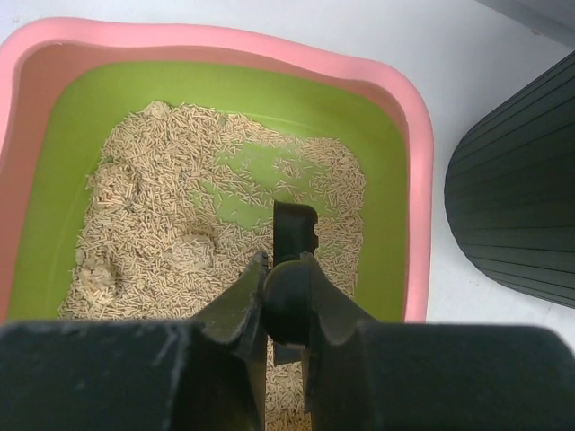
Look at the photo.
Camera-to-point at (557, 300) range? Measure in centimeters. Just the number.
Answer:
25
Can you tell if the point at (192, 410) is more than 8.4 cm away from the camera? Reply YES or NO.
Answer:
NO
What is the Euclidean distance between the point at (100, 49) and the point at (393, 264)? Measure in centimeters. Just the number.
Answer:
22
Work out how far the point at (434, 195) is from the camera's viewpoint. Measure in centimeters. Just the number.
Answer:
33
